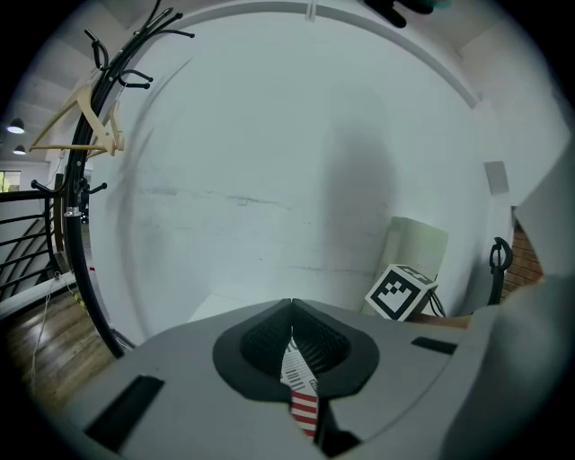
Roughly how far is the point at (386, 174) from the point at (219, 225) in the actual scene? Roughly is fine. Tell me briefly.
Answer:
That's roughly 481 mm.
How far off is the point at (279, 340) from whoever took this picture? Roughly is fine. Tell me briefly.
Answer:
About 84 mm.
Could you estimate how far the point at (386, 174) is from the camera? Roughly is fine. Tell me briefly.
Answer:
Its depth is about 323 mm.
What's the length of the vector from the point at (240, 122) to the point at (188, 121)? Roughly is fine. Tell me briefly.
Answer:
Around 177 mm.
